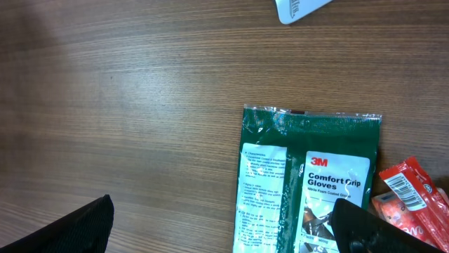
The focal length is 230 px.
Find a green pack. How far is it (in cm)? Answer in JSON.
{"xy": [307, 157], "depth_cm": 23.7}
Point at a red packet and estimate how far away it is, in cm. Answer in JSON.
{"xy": [400, 178], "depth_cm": 20.2}
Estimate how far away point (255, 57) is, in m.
0.26
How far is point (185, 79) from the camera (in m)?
0.29
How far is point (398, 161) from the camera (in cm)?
23.0
